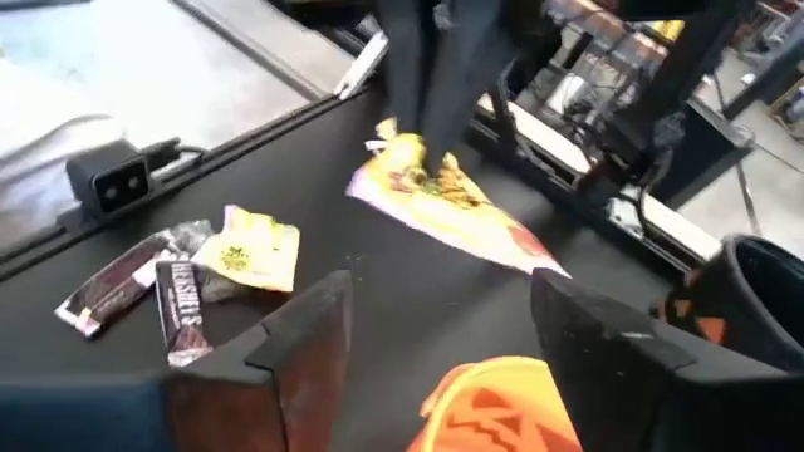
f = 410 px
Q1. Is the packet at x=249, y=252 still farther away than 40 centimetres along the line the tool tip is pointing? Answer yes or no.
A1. No

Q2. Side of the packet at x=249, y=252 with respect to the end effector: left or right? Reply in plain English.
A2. Relative to my fingers, the packet at x=249, y=252 is on my left.

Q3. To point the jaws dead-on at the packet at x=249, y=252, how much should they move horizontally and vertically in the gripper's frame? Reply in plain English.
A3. The sideways and vertical offset from the gripper's axis to the packet at x=249, y=252 is 13.5 centimetres left and 8.5 centimetres down.

